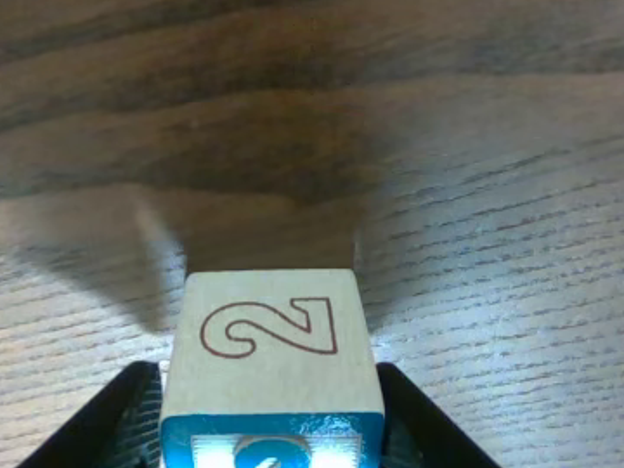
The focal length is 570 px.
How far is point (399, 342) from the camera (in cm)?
10.6
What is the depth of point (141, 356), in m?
0.109
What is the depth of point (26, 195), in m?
0.091
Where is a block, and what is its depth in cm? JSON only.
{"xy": [274, 403], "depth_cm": 7.4}
